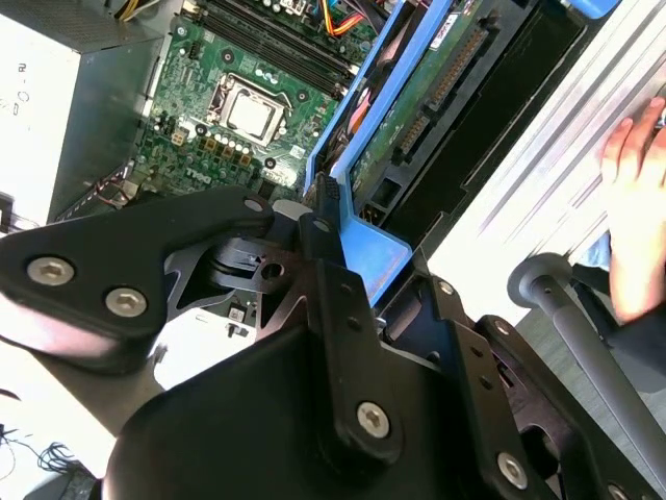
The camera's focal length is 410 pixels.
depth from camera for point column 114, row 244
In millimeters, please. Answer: roughly 76 mm
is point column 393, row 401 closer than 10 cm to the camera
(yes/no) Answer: yes
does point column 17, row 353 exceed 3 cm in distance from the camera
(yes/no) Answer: yes
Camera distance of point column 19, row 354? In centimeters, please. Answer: roughly 6.2 cm
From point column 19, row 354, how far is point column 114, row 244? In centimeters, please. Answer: roughly 2.3 cm
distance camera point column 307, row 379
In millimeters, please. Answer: roughly 72 mm
